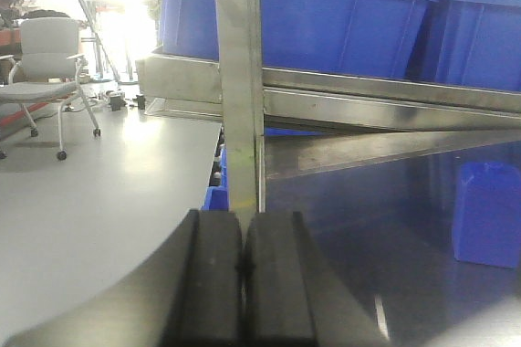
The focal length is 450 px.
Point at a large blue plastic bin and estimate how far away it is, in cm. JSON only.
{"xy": [492, 203], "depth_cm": 34.7}
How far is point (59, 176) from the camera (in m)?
2.46
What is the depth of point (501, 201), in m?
0.34
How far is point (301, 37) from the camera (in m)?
0.78
